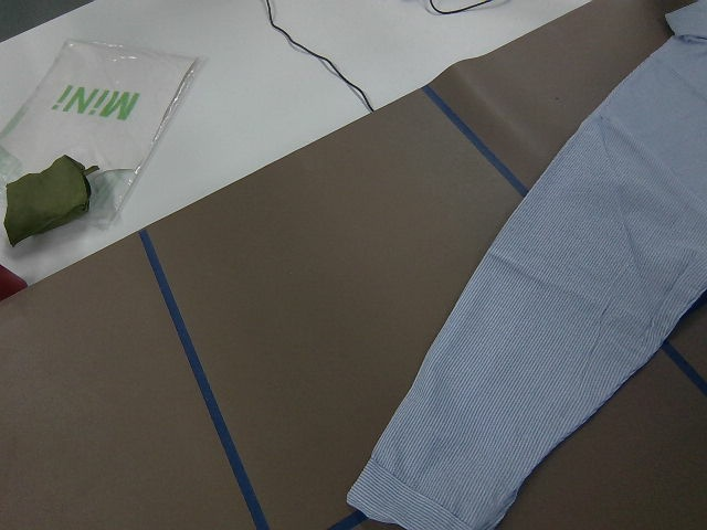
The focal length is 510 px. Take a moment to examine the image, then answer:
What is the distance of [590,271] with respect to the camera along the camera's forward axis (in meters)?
0.521

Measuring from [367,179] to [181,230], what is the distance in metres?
0.227

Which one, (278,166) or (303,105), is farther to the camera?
(303,105)

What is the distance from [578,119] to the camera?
61.5 cm

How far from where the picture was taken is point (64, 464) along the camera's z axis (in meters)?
0.495

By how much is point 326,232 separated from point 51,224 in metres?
0.434

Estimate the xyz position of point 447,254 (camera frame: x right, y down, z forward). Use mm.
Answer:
(101, -14, 551)

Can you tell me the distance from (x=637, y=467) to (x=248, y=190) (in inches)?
19.37

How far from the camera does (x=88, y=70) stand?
36.18 inches

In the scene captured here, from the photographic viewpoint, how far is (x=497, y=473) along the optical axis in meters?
0.441

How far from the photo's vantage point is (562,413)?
1.508 feet

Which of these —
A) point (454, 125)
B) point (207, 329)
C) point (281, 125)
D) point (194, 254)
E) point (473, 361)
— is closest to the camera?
point (473, 361)

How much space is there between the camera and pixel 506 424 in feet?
1.513

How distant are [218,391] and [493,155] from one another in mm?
405

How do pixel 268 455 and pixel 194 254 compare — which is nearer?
pixel 268 455

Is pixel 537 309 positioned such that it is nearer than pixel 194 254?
Yes

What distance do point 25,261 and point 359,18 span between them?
671 mm

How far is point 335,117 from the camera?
0.807 metres

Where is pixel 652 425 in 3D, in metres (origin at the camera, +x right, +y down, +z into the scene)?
(0.261, 0.138, 0.449)

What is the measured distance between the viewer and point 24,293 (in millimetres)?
592

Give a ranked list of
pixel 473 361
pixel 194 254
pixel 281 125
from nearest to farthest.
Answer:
pixel 473 361, pixel 194 254, pixel 281 125

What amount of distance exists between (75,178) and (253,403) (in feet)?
1.554

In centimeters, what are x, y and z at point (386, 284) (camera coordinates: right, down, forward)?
(3.4, 1.7, 54.4)
